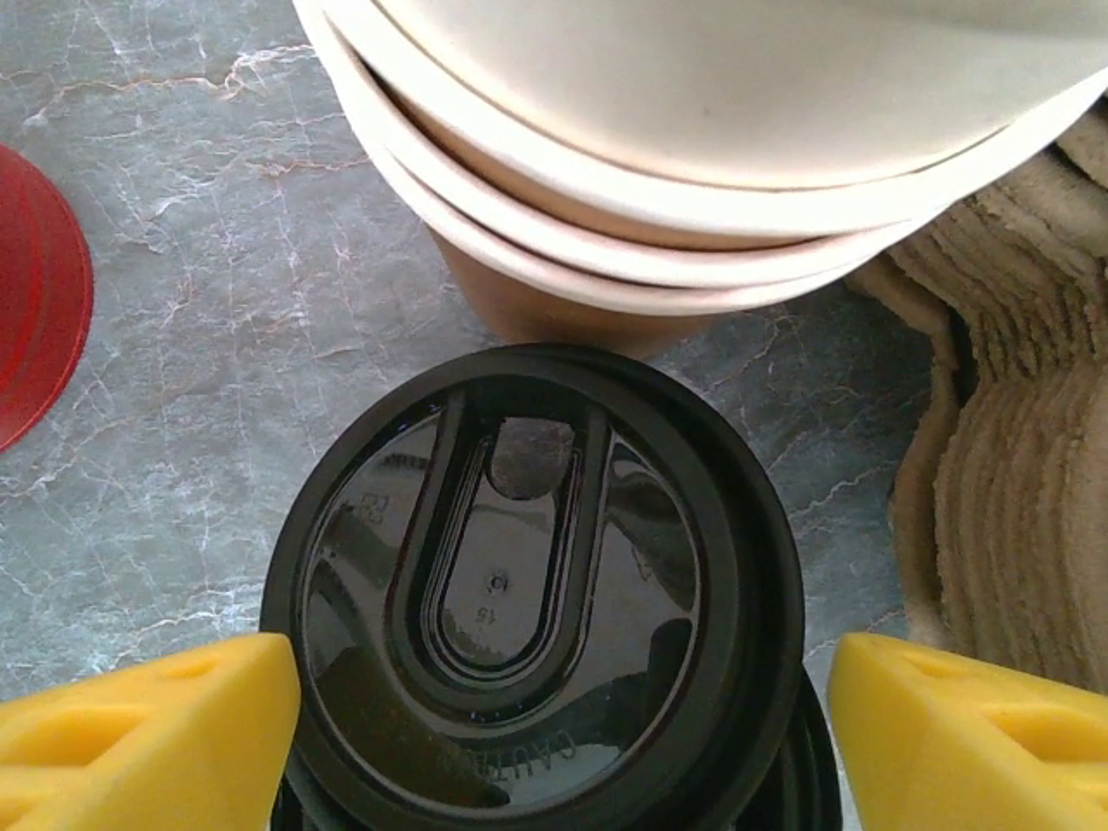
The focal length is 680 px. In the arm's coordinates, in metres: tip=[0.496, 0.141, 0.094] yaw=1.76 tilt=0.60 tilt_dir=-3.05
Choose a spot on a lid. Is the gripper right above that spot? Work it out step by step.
Lid: at (532, 587)
Going straight down, the gripper lands at: (559, 649)
Offset right in the image ≈ -0.004 m
Offset up in the image ≈ 0.009 m
Image right, in the arm's axes = (cos(yaw), sin(yaw)) = (cos(1.76), sin(1.76)) = (-0.188, 0.982)
Image up, in the arm's axes = (-sin(yaw), cos(yaw)) = (-0.982, -0.188)
Move = offset right * image right + offset up * image up = -0.004 * (-0.188, 0.982) + 0.009 * (-0.982, -0.188) = (-0.008, -0.006) m
New position = tip + move = (0.496, 0.141) + (-0.008, -0.006) = (0.488, 0.135) m
Distance to move = sqrt((-0.008)^2 + (-0.006)^2) = 0.010 m
Lined up (within 0.02 m)? 0.010 < 0.02, so yes
